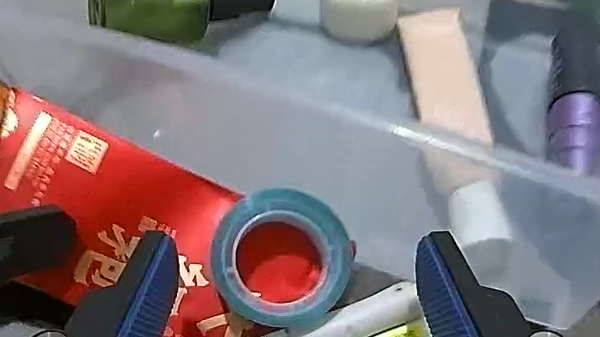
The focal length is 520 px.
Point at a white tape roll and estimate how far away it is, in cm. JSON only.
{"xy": [358, 2], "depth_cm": 23.9}
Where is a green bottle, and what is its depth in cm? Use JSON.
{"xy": [161, 1], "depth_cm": 22.3}
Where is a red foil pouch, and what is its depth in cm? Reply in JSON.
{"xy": [86, 189], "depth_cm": 14.7}
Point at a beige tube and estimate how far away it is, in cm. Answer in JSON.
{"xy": [444, 80], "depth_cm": 21.4}
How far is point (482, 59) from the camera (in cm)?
24.1
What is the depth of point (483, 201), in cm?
11.7
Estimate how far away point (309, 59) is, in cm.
24.8
